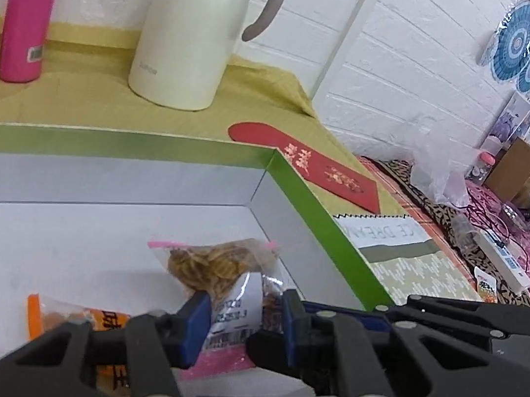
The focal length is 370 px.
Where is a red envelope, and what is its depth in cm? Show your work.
Pixel: (306, 162)
Opposite edges: (234, 124), (379, 201)
Size in pixels = sqrt((379 - 234)^2 + (201 - 124)^2) = 164 px
True size ≈ 22.8 cm
Distance from the camera = focal length * true size / size in pixels = 370 * 22.8 / 164 = 51.4 cm
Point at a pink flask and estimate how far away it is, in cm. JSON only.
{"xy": [30, 5], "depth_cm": 31.0}
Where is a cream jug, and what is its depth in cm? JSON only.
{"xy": [202, 20], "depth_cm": 40.5}
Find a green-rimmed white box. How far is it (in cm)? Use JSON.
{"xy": [99, 140], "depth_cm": 23.4}
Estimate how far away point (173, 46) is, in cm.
41.9
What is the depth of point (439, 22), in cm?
71.8
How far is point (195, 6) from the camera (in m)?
0.393
